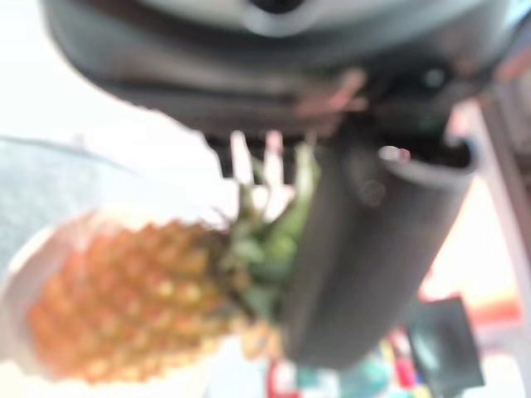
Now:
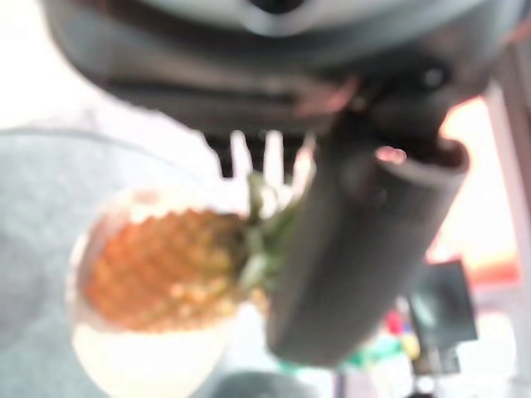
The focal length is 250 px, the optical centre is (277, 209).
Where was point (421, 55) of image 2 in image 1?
on the gripper
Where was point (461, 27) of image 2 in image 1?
on the gripper
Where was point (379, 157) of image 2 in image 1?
on the gripper
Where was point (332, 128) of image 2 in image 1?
on the gripper
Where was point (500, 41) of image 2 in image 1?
on the gripper
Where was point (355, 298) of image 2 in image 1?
on the gripper
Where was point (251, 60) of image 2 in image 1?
on the gripper
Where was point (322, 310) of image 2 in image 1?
on the gripper
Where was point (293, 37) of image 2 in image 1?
on the gripper
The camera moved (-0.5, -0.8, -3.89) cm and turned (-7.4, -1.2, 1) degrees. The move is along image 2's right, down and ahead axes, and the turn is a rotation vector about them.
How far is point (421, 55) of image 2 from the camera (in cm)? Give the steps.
Match in image 1: it moves with the camera, so can't triangulate
Depth by eye ≈ 4.6 cm
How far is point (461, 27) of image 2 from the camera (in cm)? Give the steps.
Match in image 1: it moves with the camera, so can't triangulate
Depth by eye ≈ 4.3 cm
